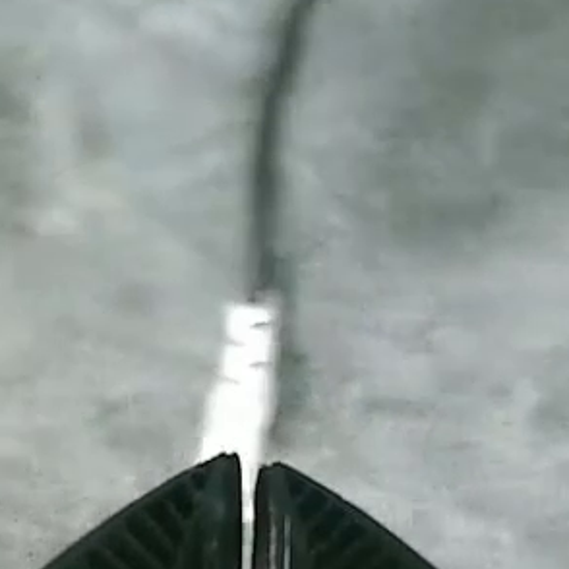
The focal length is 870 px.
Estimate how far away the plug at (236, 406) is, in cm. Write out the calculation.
True size ≈ 1.3 cm
Edges: (206, 400), (273, 414)
Apparent size = √((273 - 206)² + (414 - 400)²) = 68 px
Distance = focal length · true size / apparent size = 870 · 1.3 / 68 = 16.6 cm
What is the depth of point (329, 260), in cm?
14.7
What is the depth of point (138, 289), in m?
0.151
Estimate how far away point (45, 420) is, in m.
0.168
